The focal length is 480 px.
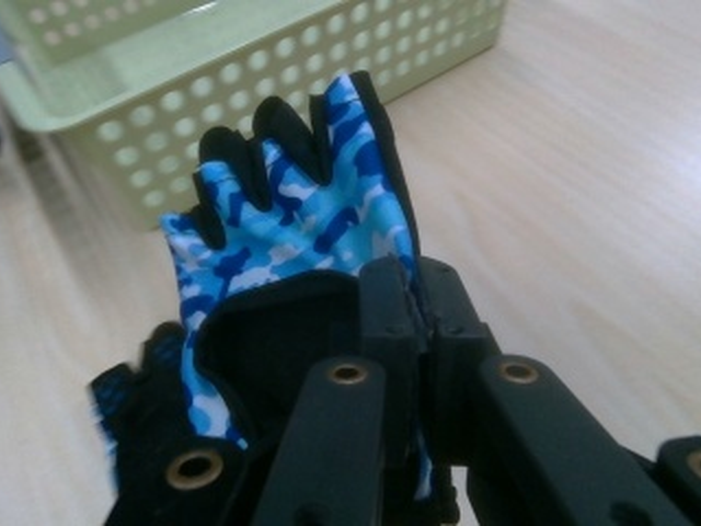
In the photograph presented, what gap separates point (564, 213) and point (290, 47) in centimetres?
16.3

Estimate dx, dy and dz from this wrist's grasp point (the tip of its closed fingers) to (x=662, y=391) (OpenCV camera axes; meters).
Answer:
(0.121, 0.047, 0.085)

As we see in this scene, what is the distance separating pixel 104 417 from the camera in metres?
0.205

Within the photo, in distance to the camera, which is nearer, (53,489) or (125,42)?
(53,489)

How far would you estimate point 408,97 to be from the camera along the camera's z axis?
30.9 centimetres

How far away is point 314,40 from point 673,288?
8.29 inches

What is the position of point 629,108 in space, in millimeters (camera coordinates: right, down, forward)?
(171, -95, 287)

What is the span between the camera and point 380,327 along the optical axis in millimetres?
77

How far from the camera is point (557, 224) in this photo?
9.65 inches

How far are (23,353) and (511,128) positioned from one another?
0.952 ft

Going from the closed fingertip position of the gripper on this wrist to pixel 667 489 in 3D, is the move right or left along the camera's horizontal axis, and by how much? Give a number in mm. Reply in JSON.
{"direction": "right", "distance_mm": 25}

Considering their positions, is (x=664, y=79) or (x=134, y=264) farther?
(x=664, y=79)

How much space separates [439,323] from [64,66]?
0.394 meters

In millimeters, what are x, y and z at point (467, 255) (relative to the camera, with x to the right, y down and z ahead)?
(59, -4, 240)

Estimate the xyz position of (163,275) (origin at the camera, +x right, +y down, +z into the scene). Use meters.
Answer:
(-0.098, 0.006, 0.250)

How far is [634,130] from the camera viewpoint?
0.276 m

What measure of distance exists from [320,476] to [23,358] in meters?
0.239

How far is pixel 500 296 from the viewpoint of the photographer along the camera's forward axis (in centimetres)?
22.6

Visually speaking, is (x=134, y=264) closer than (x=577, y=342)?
No

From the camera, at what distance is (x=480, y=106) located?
0.980 feet

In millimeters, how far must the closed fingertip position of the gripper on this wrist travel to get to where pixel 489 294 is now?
128

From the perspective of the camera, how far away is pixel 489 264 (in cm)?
23.6

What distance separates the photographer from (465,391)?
7.5 cm

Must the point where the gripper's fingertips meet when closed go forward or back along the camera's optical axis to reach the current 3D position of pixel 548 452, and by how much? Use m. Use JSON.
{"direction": "back", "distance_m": 0.059}

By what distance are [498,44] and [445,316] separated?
0.312 m

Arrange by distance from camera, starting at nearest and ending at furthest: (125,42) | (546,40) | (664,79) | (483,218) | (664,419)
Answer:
(664,419), (483,218), (664,79), (546,40), (125,42)

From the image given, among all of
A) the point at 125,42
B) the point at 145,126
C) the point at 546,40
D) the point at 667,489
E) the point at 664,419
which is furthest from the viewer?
the point at 125,42
